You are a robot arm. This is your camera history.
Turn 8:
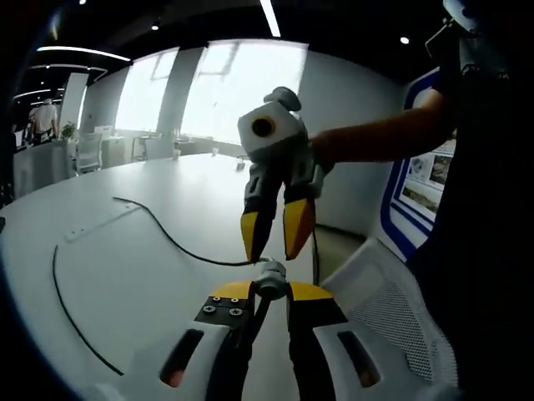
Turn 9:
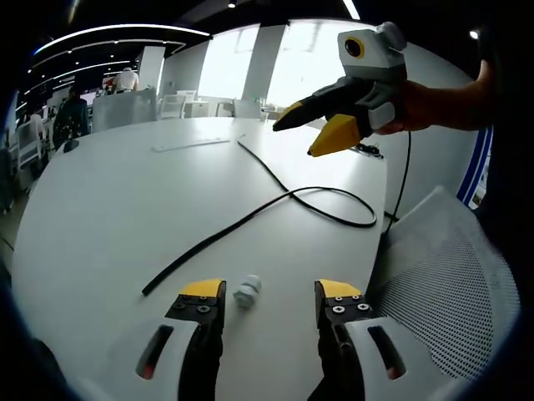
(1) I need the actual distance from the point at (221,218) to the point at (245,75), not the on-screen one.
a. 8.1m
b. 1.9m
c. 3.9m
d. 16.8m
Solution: c
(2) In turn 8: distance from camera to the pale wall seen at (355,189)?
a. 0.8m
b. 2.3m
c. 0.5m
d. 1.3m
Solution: b
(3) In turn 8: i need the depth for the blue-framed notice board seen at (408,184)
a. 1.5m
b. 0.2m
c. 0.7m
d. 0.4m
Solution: a
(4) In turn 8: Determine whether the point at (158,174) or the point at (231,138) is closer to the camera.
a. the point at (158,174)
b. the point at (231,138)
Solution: a
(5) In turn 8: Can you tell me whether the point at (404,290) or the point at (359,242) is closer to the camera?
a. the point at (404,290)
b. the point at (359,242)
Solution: a
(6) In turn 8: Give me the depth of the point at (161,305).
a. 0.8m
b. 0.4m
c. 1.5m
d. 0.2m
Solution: d
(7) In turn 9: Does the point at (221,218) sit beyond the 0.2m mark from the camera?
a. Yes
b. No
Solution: a
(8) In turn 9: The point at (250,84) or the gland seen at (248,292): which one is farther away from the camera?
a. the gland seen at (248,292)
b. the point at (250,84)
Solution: b
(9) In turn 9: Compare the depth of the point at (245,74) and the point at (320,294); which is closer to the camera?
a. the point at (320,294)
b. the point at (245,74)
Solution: a
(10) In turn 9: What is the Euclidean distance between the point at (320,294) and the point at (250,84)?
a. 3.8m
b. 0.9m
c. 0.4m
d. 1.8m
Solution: a
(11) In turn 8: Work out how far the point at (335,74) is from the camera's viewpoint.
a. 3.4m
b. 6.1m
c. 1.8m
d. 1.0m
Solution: c
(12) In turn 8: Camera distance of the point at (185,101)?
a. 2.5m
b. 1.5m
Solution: a
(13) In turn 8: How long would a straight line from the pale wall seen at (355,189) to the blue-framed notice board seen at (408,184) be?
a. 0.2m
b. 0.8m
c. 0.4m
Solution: b
